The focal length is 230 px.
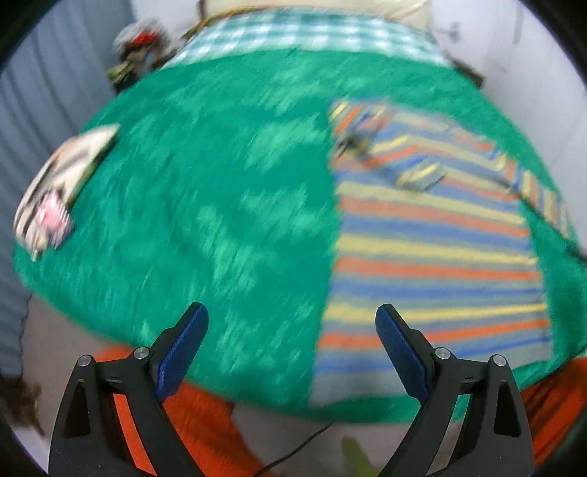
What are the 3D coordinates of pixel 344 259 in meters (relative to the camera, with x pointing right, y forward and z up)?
(0.057, 0.232, -0.018)

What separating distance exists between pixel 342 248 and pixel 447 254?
0.134m

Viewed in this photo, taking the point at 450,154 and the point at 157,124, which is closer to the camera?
the point at 450,154

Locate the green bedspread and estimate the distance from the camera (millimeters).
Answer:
(220, 206), 277 millimeters

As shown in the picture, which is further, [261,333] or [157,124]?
[157,124]

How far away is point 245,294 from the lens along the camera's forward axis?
0.218m

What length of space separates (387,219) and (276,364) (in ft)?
0.660

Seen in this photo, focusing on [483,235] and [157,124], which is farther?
[157,124]

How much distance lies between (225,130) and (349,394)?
43.5cm

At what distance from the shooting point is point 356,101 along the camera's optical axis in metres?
0.392

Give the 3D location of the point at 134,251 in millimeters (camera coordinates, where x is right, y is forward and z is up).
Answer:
(-203, 247, -11)

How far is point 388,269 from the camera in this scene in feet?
0.730

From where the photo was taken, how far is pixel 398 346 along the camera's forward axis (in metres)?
0.083

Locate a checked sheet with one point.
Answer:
(304, 33)

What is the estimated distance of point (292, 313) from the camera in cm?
20.7

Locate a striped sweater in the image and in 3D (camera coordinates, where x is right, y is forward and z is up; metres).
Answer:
(432, 256), at (0.167, 0.225, -0.016)

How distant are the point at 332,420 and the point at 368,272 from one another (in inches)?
6.04

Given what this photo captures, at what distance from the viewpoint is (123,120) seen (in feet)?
1.634

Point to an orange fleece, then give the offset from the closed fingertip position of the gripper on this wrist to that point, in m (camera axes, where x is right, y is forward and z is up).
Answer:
(206,425), offset (-0.081, 0.024, -0.143)

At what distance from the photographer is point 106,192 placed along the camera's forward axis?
32.5cm

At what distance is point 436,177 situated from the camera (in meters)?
0.281
